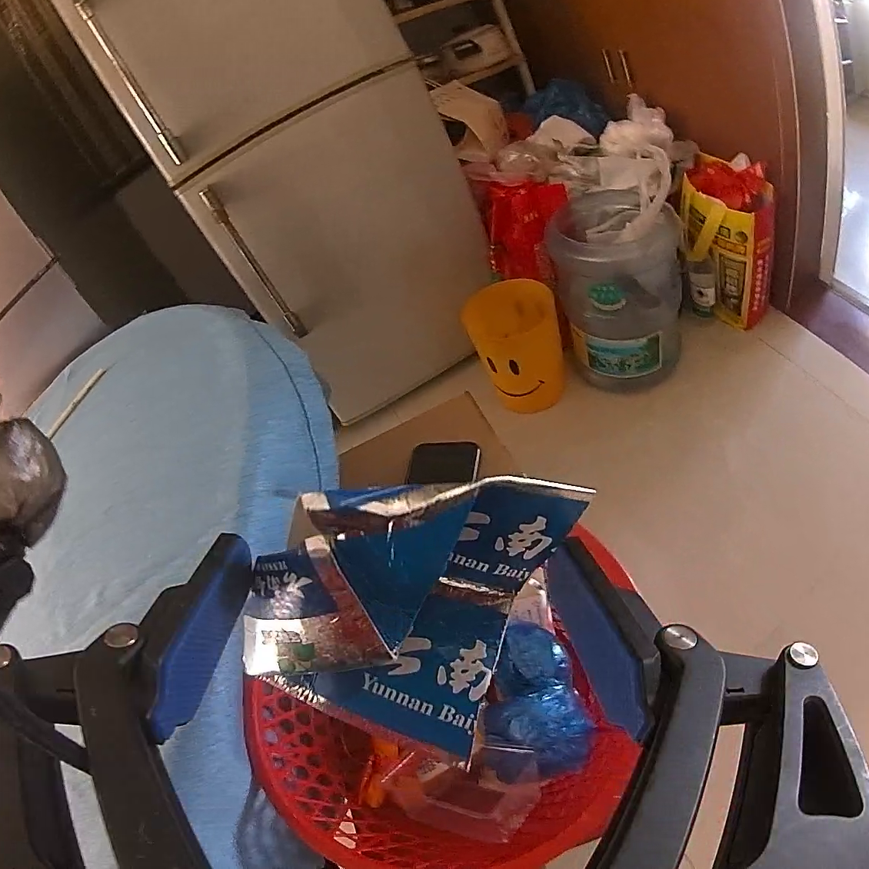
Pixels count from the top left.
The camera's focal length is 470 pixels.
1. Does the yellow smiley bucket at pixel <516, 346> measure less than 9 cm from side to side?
Nope.
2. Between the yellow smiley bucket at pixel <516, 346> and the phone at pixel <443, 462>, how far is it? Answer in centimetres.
47.0 cm.
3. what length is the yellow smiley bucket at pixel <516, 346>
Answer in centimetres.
28.6 cm.
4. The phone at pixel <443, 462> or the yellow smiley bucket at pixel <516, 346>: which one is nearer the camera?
The phone.
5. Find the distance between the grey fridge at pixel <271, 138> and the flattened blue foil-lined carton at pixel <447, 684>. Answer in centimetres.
82.7 cm.
